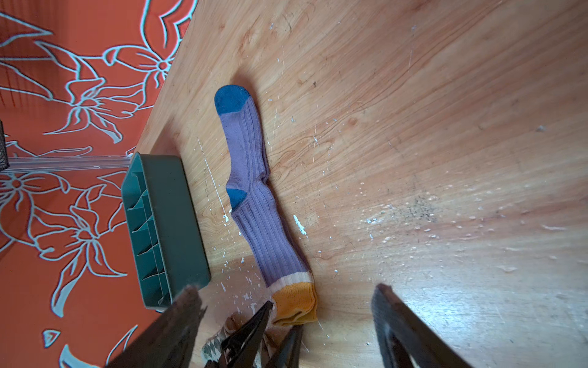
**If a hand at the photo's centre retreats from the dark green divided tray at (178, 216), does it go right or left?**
Right.

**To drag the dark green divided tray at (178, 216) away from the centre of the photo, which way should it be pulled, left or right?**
Left.

